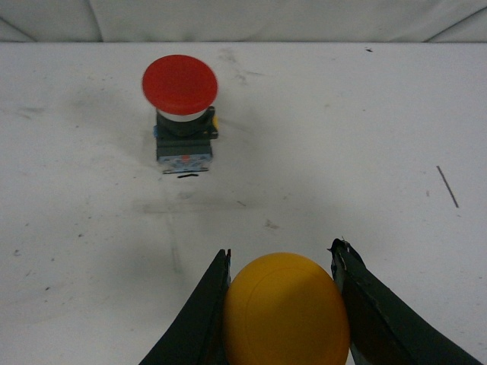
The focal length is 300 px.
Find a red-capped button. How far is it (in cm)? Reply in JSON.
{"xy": [179, 85], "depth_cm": 15.4}
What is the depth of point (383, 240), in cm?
21.8
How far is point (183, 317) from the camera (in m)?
0.07
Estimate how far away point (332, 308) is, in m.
0.08
